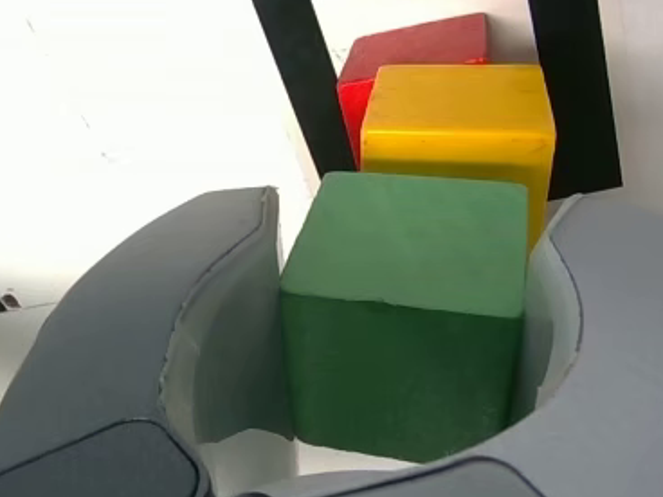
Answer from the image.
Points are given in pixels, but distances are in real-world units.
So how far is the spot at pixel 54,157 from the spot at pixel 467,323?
A straight line from the spot at pixel 54,157 to the spot at pixel 467,323 would be 21.1 centimetres long.
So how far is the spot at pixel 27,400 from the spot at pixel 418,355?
A straight line from the spot at pixel 27,400 to the spot at pixel 418,355 would be 5.9 centimetres long.
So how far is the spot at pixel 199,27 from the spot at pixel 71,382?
A straight line from the spot at pixel 199,27 to the spot at pixel 71,382 would be 17.6 centimetres long.
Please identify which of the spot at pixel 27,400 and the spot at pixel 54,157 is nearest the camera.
When the spot at pixel 27,400 and the spot at pixel 54,157 are compared by distance to the camera, the closer is the spot at pixel 27,400.
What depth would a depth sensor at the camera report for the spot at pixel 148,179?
The range from the camera to the spot at pixel 148,179 is 26.6 centimetres.
